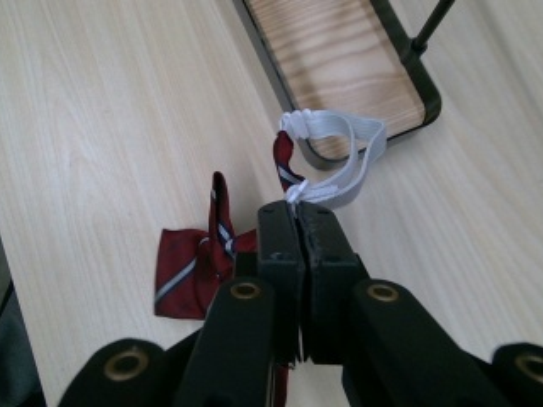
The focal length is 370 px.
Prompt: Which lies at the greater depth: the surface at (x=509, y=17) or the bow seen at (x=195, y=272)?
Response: The surface at (x=509, y=17)

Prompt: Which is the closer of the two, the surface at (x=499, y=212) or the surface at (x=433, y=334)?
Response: The surface at (x=433, y=334)

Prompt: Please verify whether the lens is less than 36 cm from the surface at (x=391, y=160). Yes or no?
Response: Yes

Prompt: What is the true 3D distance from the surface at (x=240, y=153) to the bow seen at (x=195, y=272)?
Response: 9.3 cm

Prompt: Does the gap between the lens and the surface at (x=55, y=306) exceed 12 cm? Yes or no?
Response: Yes

